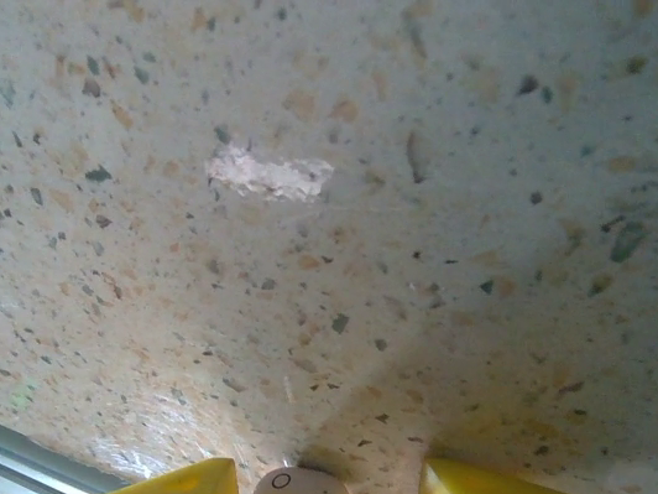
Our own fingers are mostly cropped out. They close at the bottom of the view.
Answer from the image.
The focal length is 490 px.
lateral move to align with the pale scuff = Left 9 mm
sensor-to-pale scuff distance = 69 mm
